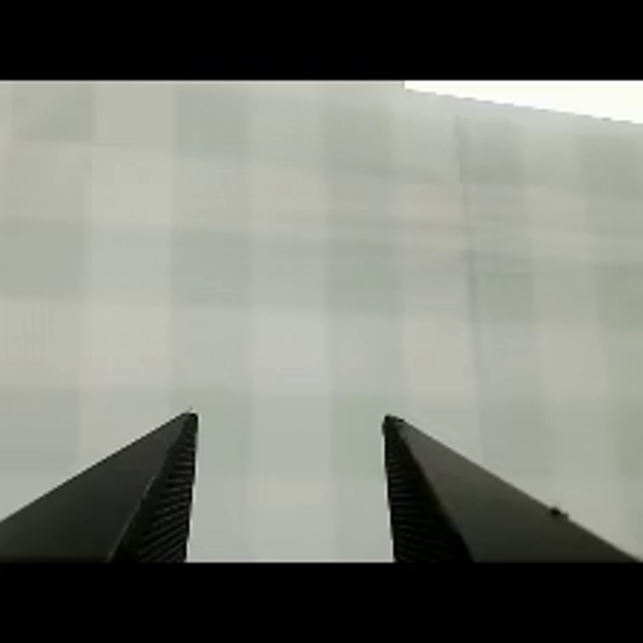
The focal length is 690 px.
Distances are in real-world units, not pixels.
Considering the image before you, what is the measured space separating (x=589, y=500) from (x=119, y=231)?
27.4 cm

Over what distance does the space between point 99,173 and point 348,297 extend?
0.137 metres

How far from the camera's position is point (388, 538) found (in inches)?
12.88

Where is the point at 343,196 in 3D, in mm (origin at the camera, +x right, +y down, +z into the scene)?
(23, -72, 363)

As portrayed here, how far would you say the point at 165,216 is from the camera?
339mm

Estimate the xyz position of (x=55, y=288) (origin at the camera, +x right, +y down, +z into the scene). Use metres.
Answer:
(-0.113, -0.020, 0.319)

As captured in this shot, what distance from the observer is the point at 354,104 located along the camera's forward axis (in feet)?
1.237

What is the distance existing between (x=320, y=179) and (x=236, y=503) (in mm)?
170

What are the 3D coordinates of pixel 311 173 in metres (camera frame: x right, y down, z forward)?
(0.006, -0.084, 0.362)

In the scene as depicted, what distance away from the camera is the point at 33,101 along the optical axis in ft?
1.104

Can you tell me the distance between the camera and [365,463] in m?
0.333

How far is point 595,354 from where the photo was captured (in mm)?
376

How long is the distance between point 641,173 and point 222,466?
11.73 inches

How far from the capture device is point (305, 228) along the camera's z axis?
0.354 meters

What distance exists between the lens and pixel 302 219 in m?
0.355

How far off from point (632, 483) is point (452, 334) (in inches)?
4.89

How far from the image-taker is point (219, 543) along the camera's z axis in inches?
12.16

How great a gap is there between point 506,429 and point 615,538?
7.9 cm
